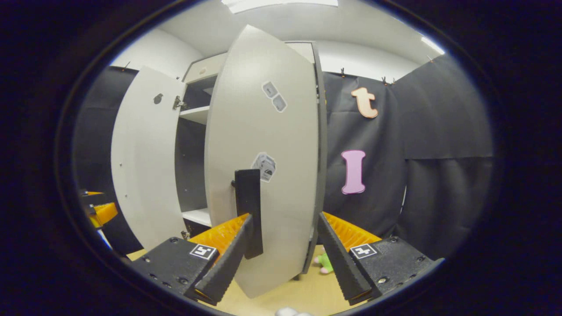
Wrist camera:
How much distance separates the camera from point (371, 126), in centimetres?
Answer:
Roughly 83.2cm.
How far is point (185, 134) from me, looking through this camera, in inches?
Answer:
Roughly 18.3in.
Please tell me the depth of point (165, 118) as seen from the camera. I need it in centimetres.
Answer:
Roughly 33.8cm.
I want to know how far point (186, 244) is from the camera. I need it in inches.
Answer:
Roughly 2.5in.
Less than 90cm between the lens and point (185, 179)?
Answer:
Yep.
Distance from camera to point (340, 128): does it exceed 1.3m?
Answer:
Nope.
